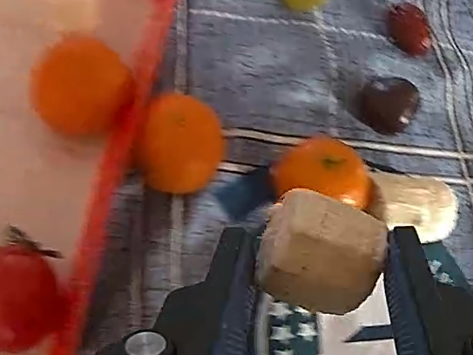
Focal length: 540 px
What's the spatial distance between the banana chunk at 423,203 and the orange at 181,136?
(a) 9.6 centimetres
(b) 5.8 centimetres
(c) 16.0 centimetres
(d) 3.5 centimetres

a

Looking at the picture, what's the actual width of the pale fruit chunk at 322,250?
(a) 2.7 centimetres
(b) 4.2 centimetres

a

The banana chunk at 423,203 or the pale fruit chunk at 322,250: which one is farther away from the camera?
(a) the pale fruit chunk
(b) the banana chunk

b

